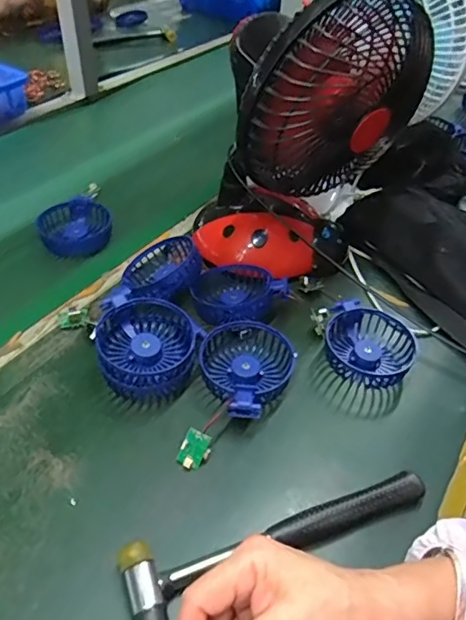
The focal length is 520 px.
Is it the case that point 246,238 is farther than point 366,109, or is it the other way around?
point 246,238

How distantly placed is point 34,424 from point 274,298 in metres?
0.256

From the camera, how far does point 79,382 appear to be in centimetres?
49.6

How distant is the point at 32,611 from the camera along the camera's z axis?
0.363 m

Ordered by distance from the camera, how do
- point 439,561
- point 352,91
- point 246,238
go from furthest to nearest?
point 246,238 → point 352,91 → point 439,561

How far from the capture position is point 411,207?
24.22 inches

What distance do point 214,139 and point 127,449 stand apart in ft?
1.791

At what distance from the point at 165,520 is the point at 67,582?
79 millimetres

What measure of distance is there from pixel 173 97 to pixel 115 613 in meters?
0.751

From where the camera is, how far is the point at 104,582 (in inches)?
14.91

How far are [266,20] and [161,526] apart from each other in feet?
1.624

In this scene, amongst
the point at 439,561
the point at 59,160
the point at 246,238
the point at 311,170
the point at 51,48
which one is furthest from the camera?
the point at 51,48

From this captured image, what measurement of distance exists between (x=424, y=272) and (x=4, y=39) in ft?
3.789

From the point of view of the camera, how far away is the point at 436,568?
322mm

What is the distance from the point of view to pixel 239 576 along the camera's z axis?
11.42 inches

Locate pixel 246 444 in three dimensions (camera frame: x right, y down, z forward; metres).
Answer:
(0.012, 0.119, 0.464)

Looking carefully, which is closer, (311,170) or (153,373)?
(153,373)

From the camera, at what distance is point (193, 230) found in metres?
0.656

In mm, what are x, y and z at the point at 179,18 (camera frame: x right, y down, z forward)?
(-135, -737, 1288)

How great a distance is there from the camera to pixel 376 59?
20.52 inches

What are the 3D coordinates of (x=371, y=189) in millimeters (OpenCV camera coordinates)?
(190, -167, 708)

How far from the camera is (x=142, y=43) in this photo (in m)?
1.148

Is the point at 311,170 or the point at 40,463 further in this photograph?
the point at 311,170
